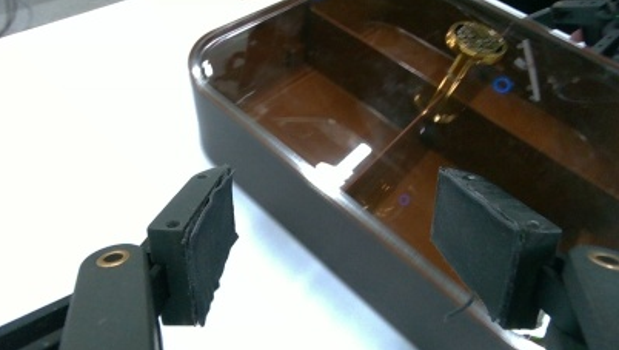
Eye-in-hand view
- range to the spot at pixel (28, 110): 229 millimetres.
- the spot at pixel (387, 301) depth estimate: 169 millimetres.
- measured depth of the gold knob: 187 millimetres.
